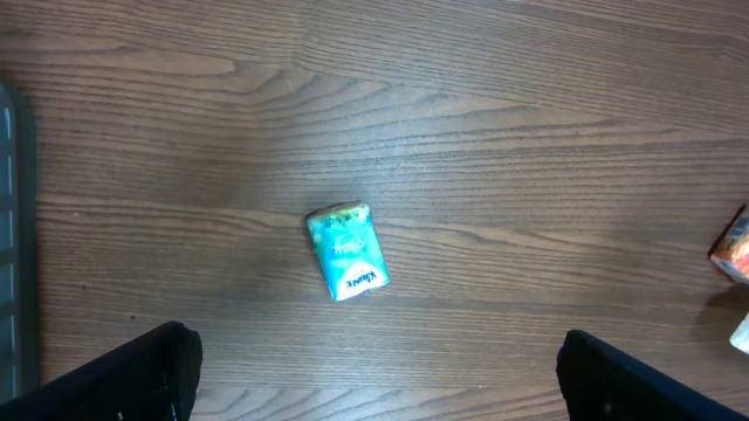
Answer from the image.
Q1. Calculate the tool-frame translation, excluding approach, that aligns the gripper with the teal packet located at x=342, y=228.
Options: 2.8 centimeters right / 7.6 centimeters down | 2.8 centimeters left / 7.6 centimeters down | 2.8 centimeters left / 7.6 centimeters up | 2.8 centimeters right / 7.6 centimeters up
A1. 2.8 centimeters left / 7.6 centimeters down

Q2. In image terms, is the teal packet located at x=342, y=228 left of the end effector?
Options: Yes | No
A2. Yes

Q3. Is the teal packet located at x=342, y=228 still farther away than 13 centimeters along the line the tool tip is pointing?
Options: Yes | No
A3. Yes

